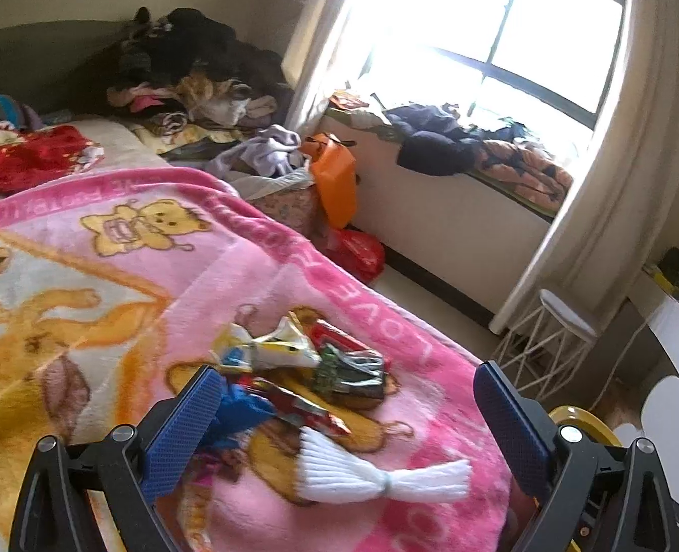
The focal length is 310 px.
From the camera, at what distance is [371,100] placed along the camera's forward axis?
1801mm

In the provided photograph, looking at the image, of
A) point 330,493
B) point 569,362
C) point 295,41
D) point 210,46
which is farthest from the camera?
point 295,41

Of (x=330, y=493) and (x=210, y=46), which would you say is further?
(x=210, y=46)

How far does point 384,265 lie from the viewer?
68.79 inches

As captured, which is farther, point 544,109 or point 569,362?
point 544,109

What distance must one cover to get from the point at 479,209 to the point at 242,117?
51.99 inches

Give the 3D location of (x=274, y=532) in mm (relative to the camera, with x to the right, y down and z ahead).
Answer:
(-44, 170, 152)

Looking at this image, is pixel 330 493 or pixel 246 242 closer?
pixel 330 493

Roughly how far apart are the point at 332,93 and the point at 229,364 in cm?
187.9

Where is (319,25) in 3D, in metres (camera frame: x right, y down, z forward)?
(-0.118, -1.448, 1.364)

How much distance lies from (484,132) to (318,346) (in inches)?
59.36

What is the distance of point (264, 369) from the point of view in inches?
10.98

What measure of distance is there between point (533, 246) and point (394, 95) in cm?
136.7

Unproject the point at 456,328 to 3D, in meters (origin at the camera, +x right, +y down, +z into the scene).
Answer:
(0.574, 0.253, 1.443)

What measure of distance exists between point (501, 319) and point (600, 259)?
0.560m

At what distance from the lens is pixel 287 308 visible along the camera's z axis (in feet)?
1.170

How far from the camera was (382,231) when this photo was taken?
170.8 centimetres

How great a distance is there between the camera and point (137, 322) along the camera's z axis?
26.6cm

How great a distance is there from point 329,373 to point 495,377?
21.0 centimetres

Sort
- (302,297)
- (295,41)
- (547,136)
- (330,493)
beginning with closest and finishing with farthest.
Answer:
(330,493) < (302,297) < (547,136) < (295,41)

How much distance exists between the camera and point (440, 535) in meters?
0.181

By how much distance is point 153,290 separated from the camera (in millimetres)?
315

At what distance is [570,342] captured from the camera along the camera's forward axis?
1017mm
